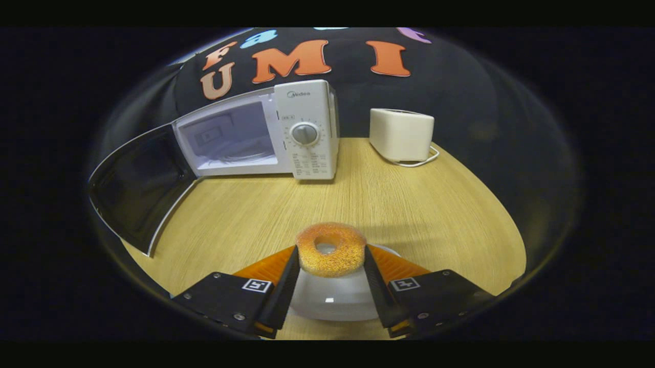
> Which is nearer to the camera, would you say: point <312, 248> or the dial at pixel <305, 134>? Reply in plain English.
Out of point <312, 248> and the dial at pixel <305, 134>, closest to the camera is point <312, 248>.
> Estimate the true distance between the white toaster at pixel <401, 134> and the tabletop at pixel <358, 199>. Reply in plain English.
The segment joining the white toaster at pixel <401, 134> and the tabletop at pixel <358, 199> has a length of 20.0 cm.
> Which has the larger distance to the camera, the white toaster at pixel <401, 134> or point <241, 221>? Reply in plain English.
Of the pair the white toaster at pixel <401, 134> and point <241, 221>, the one farther out is the white toaster at pixel <401, 134>.
